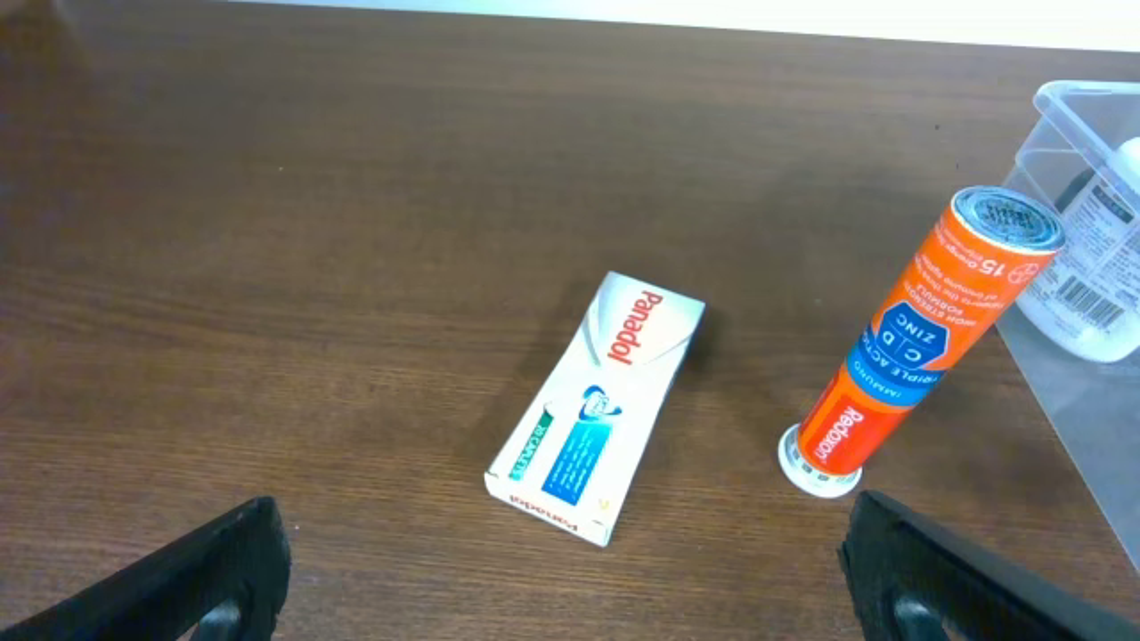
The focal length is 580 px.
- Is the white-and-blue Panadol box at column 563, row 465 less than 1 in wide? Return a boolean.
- False
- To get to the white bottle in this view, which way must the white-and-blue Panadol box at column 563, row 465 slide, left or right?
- Right
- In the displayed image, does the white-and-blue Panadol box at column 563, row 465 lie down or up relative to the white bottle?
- Down
